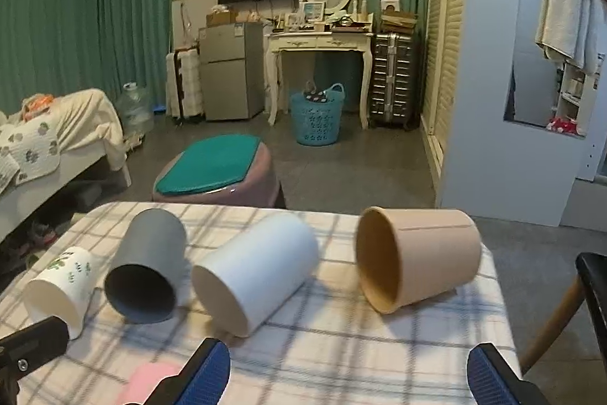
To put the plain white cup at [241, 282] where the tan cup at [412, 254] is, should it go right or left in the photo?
right
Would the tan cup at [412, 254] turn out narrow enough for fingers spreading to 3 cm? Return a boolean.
false
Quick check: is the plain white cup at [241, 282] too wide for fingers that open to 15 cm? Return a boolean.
false
